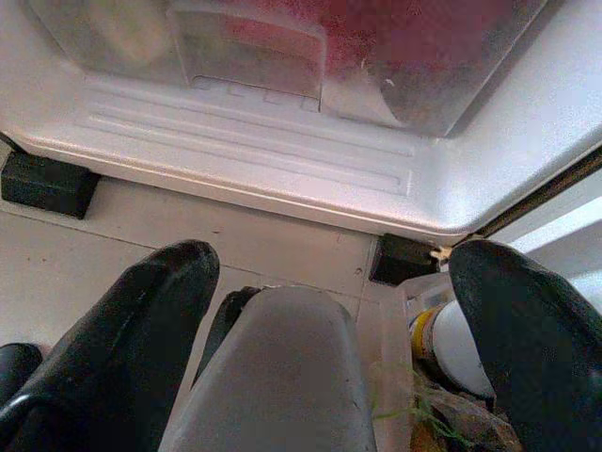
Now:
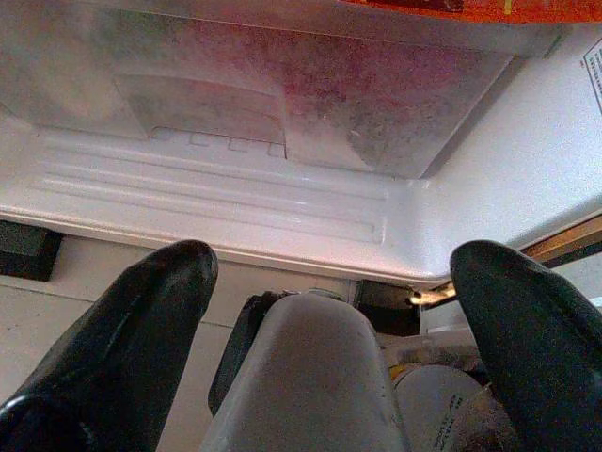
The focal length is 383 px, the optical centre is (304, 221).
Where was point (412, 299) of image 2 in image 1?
[432, 254]
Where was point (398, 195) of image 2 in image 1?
[424, 152]
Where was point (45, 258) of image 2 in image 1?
[82, 196]
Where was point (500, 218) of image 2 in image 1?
[528, 157]
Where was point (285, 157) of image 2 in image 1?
[318, 111]
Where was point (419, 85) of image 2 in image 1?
[459, 25]
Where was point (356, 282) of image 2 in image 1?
[377, 237]
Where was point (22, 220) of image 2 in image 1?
[64, 157]
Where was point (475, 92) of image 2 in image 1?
[512, 34]
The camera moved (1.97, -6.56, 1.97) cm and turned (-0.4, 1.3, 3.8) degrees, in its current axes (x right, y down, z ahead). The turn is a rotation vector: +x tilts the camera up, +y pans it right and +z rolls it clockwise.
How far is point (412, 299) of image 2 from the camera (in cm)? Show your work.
Same point in image 1: (432, 254)
Lens distortion: small
Corrected for the turn = (432, 254) rotated by (0.4, -1.3, -3.8) degrees = (424, 243)
Shift in y = 243 − 299 = -56 px
Pixels from centre = 243 − 221 = 22 px
Depth = (focal length × move down − pixels from centre × move ahead) / shift = (383 × (-6.56) − 22 × 1.97) / (-56) = (-2512.48 − 43.34) / (-56) = -2555.82 / (-56) = 45.6 cm
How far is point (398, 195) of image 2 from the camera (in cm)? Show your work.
Same point in image 1: (424, 152)
Lens distortion: small
Corrected for the turn = (424, 152) rotated by (0.4, -1.3, -3.8) degrees = (410, 142)
Shift in y = 142 − 195 = -53 px
Pixels from centre = 142 − 221 = -79 px
Depth = (focal length × move down − pixels from centre × move ahead) / shift = (383 × (-6.56) − (-79) × 1.97) / (-53) = (-2512.48 − (-155.63)) / (-53) = -2356.85 / (-53) = 44.5 cm
